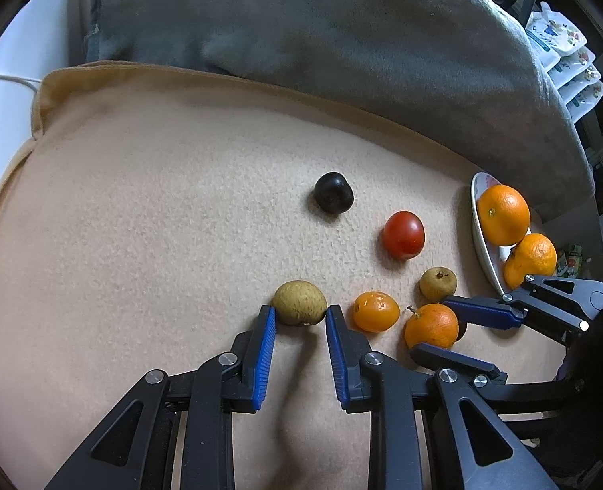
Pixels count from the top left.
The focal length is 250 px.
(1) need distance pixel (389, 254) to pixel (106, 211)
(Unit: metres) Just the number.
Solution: 0.189
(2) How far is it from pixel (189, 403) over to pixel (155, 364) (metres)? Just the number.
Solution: 0.051
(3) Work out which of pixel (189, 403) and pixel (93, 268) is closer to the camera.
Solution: pixel (189, 403)
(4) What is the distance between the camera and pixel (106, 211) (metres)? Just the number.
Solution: 0.112
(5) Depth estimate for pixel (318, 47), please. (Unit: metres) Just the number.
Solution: 0.140
